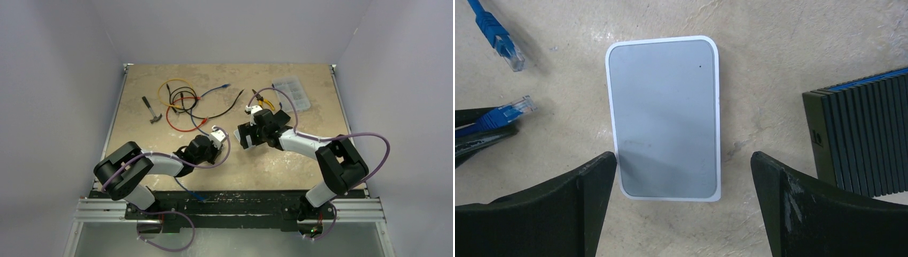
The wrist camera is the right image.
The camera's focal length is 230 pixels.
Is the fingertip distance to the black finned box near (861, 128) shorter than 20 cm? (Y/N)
Y

